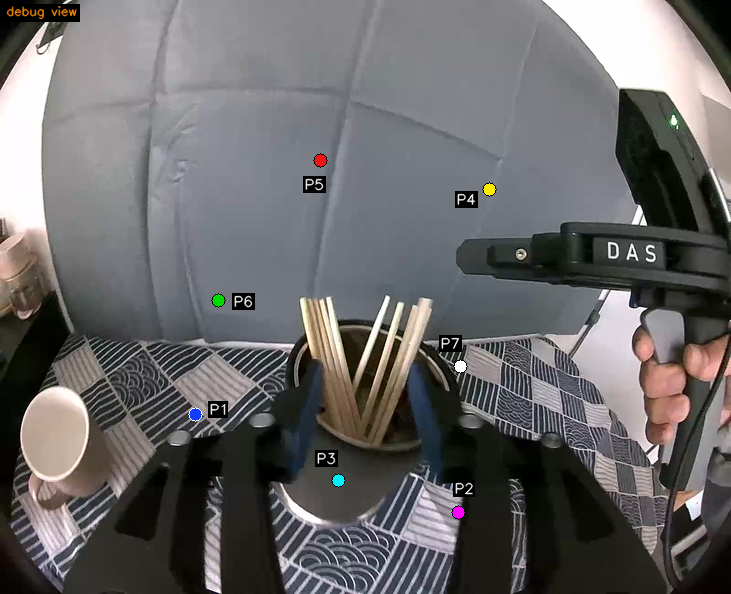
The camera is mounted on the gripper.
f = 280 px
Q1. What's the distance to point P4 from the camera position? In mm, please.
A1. About 320 mm

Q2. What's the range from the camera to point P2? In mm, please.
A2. About 225 mm

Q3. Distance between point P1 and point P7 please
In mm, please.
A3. About 394 mm

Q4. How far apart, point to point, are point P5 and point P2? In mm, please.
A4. About 394 mm

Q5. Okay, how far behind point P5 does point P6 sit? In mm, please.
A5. About 57 mm

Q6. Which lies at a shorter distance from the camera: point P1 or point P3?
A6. Point P3

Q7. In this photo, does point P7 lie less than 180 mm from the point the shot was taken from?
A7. No

